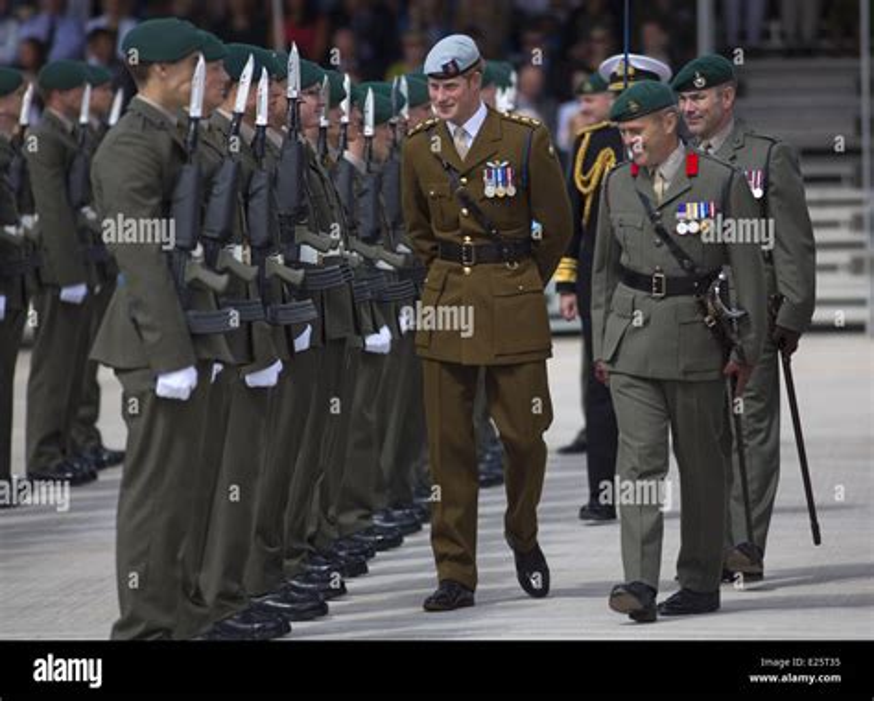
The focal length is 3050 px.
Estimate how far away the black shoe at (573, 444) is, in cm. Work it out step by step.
Edge pixels: (557, 453), (585, 430)
Real size parallel to the image plane: about 20.0 cm
Apparent size = sqrt((585 - 557)^2 + (453 - 430)^2) = 36 px
Depth = focal length * real size / apparent size = 3050 * 20.0 / 36 = 1694.4 cm
